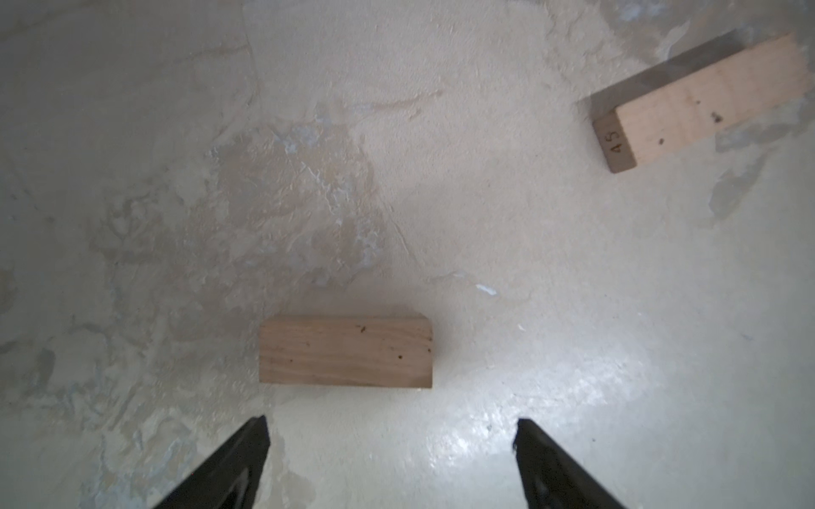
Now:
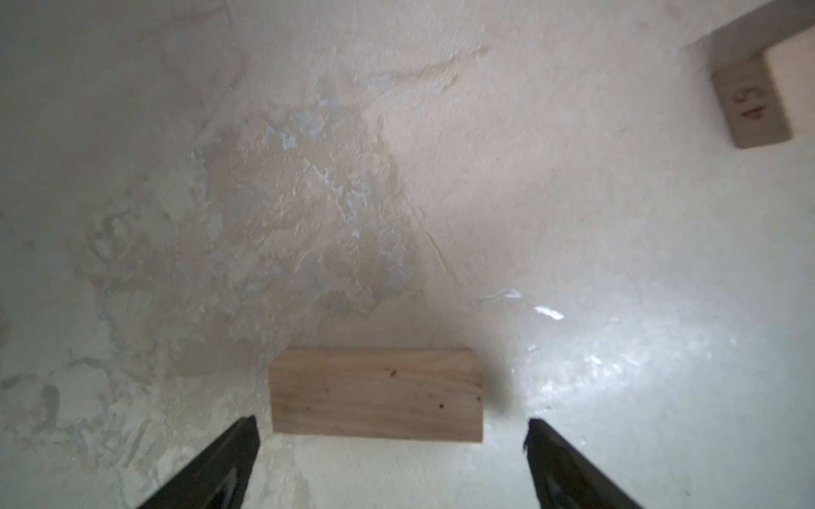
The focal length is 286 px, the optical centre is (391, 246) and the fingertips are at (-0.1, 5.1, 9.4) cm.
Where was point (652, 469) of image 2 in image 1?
[567, 419]
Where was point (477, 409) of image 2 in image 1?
[428, 359]
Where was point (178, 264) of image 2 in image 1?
[186, 241]
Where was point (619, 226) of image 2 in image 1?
[535, 225]
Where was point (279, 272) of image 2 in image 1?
[274, 250]
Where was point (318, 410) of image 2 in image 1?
[300, 361]
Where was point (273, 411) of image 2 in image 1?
[259, 368]
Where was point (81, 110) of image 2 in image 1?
[117, 112]
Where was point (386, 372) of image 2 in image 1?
[357, 328]
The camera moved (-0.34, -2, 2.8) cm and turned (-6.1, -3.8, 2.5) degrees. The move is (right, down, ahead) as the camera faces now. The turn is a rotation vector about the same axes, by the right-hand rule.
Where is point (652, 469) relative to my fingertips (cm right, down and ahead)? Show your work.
In image 1: (567, 419)
Lens distortion: small
Without the rotation = (567, 419) rotated by (6.1, 3.8, -2.5) degrees = (590, 378)
Disparity in y = 378 - 469 = -91 px
Pixels from centre = 378 - 246 = 132 px
Depth = (focal length × move down - pixels from centre × move ahead) / disparity = (286 × (-2) - 132 × 2.8) / (-91) = (-572 - 369.6) / (-91) = -941.6 / (-91) = 10.3 cm
Right of the camera ≈ 9.4 cm
Down from the camera ≈ 7.5 cm
From the fingertips = (right, down, depth) - fingertips = (9.4, 7.5, 10.3) - (-0.1, 5.1, 9.4) = (9.5, 2.4, 0.9) cm
Is that point where the fingertips would close? no
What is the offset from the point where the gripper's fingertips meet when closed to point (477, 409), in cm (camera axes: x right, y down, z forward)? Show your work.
In image 1: (428, 359)
Lens distortion: small
Without the rotation = (428, 359) rotated by (6.1, 3.8, -2.5) degrees = (450, 324)
Disparity in y = 324 - 409 = -85 px
Pixels from centre = 324 - 246 = 78 px
Depth = (focal length × move down - pixels from centre × move ahead) / disparity = (286 × (-2) - 78 × 2.8) / (-85) = (-572 - 218.4) / (-85) = -790.4 / (-85) = 9.3 cm
Right of the camera ≈ 2.8 cm
Down from the camera ≈ 5.0 cm
From the fingertips = (right, down, depth) - fingertips = (2.8, 5.0, 9.3) - (-0.1, 5.1, 9.4) = (2.9, -0.1, -0.1) cm
Is that point where the fingertips would close? maybe
